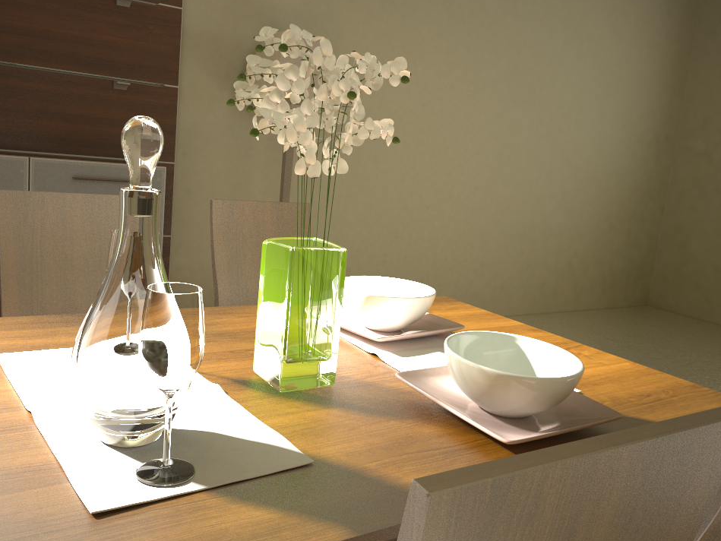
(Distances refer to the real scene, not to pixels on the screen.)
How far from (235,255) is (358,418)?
1.14m

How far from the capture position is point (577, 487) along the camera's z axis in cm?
47

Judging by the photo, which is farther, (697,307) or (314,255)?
(697,307)

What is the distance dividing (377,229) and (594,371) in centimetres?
322

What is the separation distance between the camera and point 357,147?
4384mm

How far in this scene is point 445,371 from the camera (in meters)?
1.24

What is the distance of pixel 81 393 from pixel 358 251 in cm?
374

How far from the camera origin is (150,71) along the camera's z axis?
11.6 feet

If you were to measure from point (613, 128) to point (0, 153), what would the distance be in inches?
186

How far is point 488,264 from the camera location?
17.3 feet

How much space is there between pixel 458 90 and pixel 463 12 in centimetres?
52

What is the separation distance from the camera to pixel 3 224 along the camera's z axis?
1.75 metres

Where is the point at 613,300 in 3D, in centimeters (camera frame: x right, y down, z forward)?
(236, 28, 627)

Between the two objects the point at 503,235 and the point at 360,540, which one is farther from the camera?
the point at 503,235

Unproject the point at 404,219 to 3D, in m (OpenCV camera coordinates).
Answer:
(0.31, -0.36, 4.71)

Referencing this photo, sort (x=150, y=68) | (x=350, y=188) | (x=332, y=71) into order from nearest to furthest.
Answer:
(x=332, y=71) → (x=150, y=68) → (x=350, y=188)

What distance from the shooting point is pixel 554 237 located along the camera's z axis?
563 centimetres

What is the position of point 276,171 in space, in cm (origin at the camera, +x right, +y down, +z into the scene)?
(-51, -60, 410)

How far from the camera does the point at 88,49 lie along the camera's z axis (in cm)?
335

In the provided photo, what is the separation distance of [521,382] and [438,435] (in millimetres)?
150

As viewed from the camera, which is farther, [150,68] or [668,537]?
[150,68]

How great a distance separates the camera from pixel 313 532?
29.2 inches

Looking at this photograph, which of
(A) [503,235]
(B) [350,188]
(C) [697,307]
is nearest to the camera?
(B) [350,188]
